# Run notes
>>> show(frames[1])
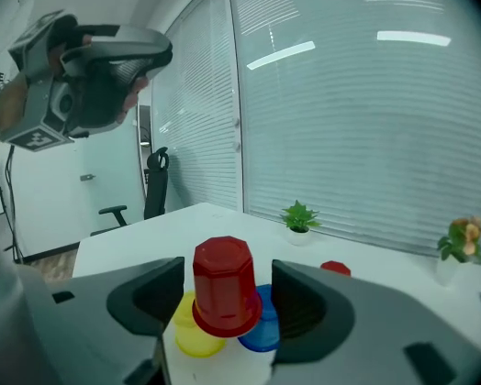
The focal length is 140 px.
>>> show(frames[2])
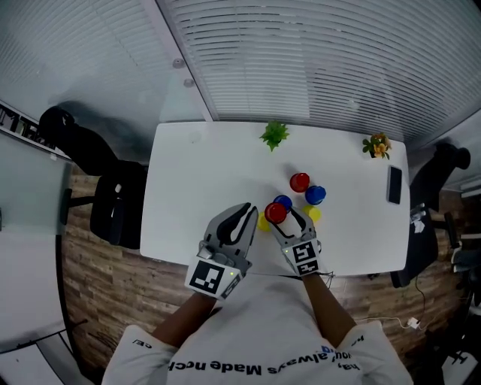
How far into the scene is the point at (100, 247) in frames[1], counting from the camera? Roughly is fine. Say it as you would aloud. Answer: two hundred ninety-five millimetres
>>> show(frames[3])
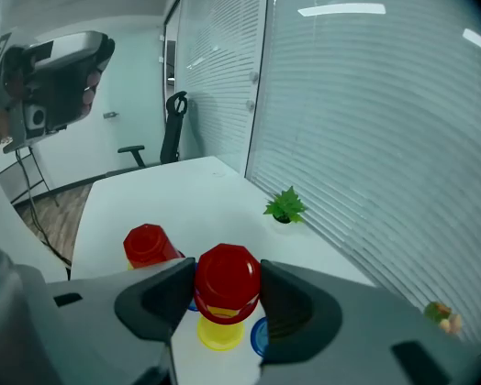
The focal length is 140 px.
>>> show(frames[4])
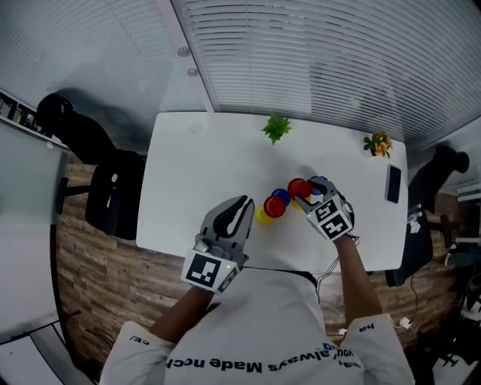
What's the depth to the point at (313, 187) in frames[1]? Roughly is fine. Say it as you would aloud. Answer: four hundred twelve millimetres
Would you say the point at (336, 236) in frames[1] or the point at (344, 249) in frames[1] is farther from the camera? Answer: the point at (336, 236) in frames[1]
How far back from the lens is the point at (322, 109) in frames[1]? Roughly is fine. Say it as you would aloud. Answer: three hundred forty-two millimetres
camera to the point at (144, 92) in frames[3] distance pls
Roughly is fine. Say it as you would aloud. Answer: one thousand four hundred forty millimetres
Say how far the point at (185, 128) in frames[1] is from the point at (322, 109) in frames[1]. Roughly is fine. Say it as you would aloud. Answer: seven hundred fifty-two millimetres
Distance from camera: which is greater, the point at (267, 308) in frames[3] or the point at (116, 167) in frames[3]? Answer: the point at (116, 167) in frames[3]
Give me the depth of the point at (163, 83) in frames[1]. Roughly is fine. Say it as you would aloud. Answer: eight hundred eighty-three millimetres
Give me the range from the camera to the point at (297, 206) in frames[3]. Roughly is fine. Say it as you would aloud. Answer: three hundred twenty-four millimetres
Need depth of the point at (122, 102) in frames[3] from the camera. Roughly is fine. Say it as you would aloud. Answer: one thousand three hundred twenty-one millimetres
